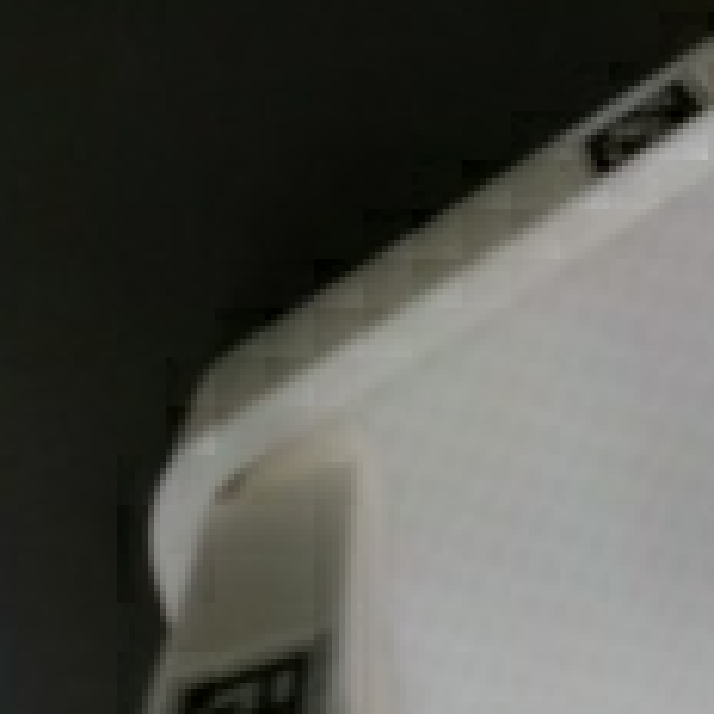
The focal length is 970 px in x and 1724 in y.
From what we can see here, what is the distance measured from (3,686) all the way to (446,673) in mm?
107

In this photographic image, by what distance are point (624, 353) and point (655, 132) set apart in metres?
0.036

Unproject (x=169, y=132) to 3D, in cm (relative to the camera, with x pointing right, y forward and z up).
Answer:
(-4.1, 21.8, 2.8)

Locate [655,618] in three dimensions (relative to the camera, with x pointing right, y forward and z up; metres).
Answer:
(0.071, 0.227, -0.035)

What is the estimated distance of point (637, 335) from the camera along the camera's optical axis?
217mm

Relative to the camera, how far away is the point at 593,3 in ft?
0.683

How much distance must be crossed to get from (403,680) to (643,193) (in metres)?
0.089

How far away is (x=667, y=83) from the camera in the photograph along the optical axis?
0.203m

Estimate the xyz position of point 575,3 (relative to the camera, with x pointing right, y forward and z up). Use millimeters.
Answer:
(47, 208, 43)

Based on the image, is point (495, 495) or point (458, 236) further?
point (495, 495)

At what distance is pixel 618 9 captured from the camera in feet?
0.682

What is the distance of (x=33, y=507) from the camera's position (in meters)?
0.233

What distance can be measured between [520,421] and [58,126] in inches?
4.29

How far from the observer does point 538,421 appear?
22.1 cm

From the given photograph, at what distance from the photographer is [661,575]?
22.5 cm

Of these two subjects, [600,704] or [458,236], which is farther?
[600,704]

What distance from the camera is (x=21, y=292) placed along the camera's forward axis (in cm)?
22.5

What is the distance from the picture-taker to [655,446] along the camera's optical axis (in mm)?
221

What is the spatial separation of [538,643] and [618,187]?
0.234 feet
